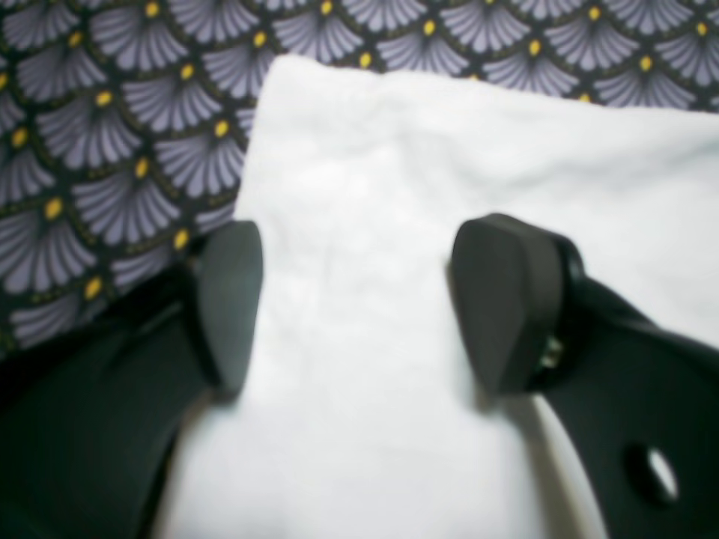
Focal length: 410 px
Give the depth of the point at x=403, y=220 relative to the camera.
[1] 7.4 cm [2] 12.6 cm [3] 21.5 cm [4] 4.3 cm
[2]

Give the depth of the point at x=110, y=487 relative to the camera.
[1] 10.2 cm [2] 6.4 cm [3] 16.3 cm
[2]

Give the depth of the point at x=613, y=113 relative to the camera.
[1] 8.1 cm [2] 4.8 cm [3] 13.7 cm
[3]

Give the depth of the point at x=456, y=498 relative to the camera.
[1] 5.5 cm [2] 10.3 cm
[2]

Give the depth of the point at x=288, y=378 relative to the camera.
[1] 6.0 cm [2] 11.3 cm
[2]

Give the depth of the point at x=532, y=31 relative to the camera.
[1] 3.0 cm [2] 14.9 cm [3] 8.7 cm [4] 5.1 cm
[2]

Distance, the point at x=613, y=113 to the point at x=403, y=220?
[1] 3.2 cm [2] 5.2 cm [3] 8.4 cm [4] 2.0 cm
[3]

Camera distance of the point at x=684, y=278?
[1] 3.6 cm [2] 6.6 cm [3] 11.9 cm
[3]

